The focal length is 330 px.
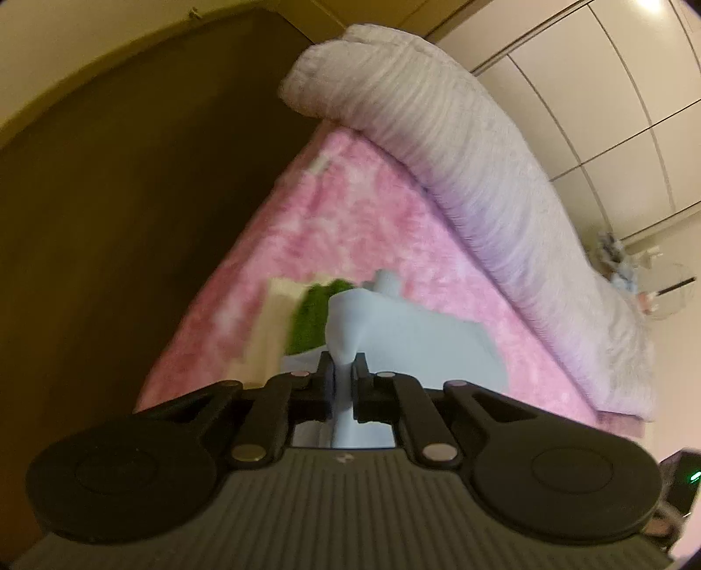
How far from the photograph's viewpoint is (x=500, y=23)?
3.486 ft

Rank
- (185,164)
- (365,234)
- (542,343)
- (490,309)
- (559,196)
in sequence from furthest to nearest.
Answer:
(559,196) > (185,164) > (542,343) > (490,309) > (365,234)

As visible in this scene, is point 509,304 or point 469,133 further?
point 509,304

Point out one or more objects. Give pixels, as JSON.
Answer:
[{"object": "light blue garment", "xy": [416, 342]}]

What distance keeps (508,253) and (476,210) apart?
11.4cm

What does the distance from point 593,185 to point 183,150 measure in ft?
6.923

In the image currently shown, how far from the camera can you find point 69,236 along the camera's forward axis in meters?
0.641

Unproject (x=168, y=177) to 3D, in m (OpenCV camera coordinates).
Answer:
(-0.526, -0.317, 0.862)

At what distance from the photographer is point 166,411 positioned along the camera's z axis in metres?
0.073

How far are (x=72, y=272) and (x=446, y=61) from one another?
1038 millimetres

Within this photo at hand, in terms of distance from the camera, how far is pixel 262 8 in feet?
4.442

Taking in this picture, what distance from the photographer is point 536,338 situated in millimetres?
694

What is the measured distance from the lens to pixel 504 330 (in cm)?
58.9

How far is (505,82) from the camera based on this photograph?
1.265 metres

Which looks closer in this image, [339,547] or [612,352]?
[339,547]

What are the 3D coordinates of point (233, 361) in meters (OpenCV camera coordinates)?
(-0.089, 0.064, 0.255)

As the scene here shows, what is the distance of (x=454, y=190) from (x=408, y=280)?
181 millimetres

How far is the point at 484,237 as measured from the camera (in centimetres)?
54.1
